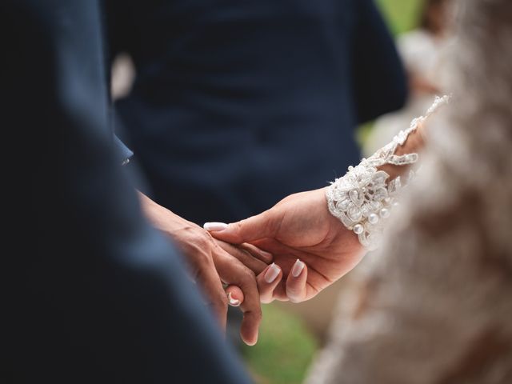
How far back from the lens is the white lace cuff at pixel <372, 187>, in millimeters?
950 mm

